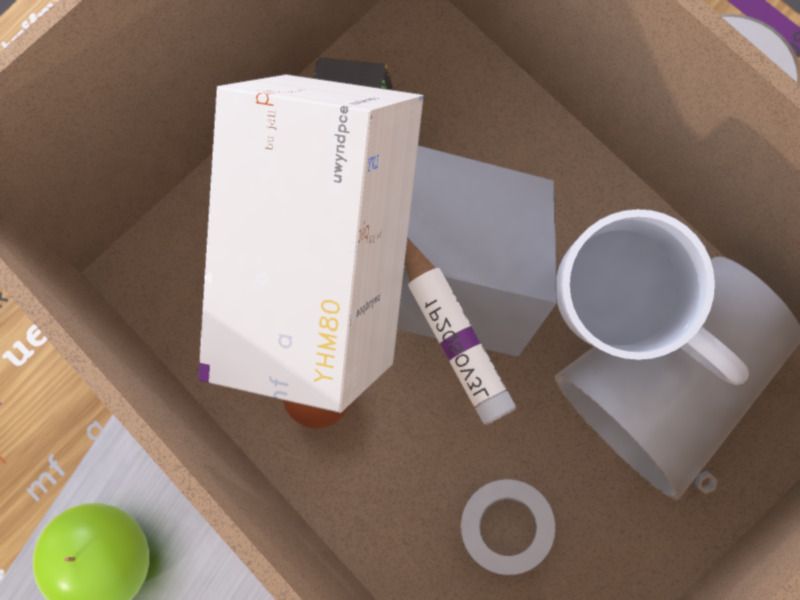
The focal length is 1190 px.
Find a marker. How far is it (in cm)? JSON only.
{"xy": [457, 337], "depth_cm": 55.5}
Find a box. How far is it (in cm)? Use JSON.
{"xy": [306, 237], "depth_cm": 49.1}
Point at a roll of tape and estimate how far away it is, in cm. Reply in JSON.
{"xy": [531, 503], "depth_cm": 66.1}
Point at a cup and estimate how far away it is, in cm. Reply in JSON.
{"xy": [682, 387], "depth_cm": 60.0}
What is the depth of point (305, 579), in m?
0.515
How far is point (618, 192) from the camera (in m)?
0.715
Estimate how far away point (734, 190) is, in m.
0.613
